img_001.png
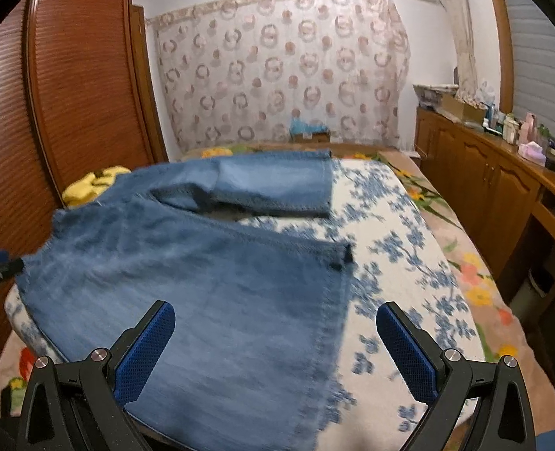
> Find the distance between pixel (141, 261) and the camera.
24.8 cm
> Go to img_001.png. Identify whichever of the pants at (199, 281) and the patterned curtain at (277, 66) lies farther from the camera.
the patterned curtain
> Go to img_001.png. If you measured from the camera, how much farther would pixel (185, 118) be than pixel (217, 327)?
184.0 cm
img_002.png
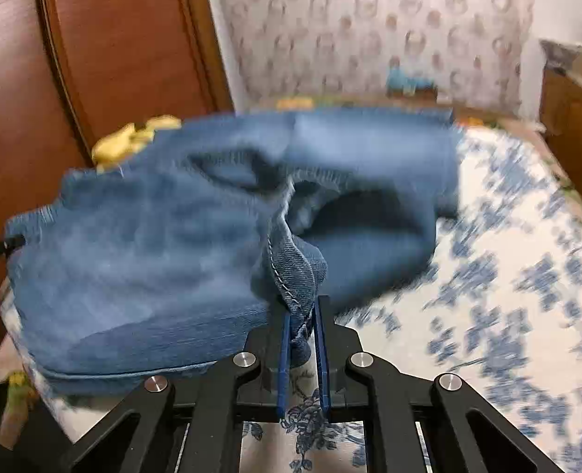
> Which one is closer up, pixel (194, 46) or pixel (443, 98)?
pixel (194, 46)
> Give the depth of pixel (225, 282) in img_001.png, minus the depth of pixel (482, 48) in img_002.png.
-104.1 cm
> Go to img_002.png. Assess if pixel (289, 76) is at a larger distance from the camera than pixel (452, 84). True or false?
true
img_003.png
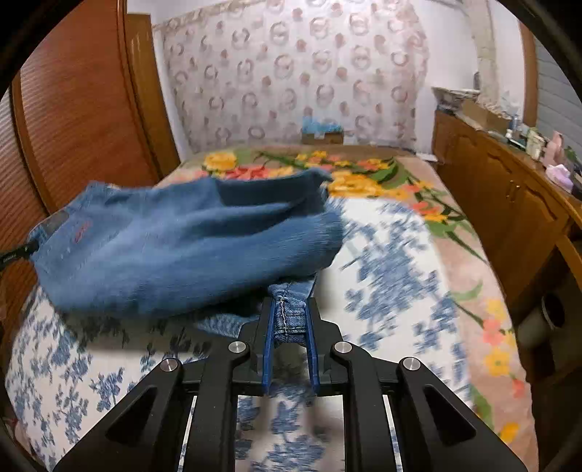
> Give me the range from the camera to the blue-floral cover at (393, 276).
19.2 cm
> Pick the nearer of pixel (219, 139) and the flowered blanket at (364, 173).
the flowered blanket at (364, 173)
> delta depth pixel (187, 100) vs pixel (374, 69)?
33.7 cm
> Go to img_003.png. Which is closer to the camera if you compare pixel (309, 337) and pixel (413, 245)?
pixel (309, 337)
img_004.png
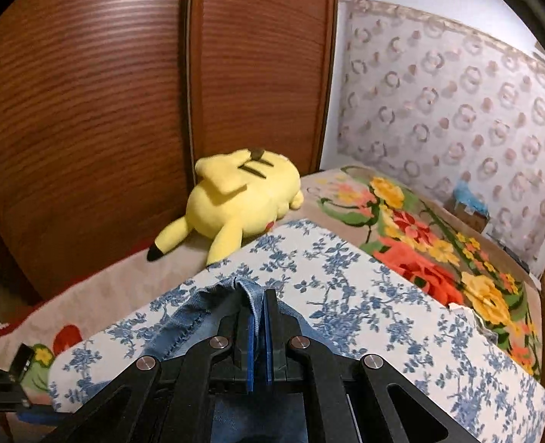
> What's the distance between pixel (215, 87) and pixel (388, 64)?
157.4 cm
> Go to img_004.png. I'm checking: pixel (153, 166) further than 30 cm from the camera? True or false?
true
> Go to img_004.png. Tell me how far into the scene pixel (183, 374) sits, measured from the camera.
5.7 cm
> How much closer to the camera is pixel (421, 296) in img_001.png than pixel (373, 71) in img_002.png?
151.3 cm
